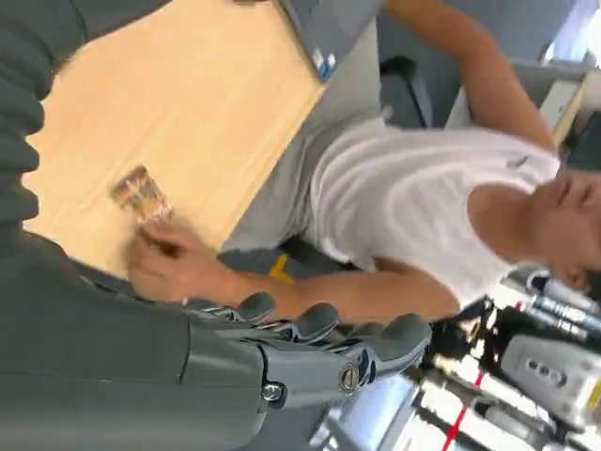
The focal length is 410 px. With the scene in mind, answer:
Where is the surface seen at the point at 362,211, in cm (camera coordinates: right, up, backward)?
(13.1, 2.9, -86.1)

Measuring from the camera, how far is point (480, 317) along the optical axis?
1744mm

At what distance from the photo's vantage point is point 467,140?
0.830 metres

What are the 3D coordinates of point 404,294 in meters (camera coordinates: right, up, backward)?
(0.192, -0.128, -0.747)

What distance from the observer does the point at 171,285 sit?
534 mm

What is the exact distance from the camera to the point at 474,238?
751mm

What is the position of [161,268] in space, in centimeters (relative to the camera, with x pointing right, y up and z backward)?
(-17.7, -5.4, -52.0)

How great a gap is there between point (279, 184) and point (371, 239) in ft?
0.754

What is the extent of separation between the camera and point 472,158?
79.5 centimetres

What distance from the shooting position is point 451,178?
0.785 m

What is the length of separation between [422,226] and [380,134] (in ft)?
0.873

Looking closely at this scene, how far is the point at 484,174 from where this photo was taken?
77.7cm

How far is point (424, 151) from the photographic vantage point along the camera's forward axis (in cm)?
83.4

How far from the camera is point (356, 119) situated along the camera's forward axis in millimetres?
958
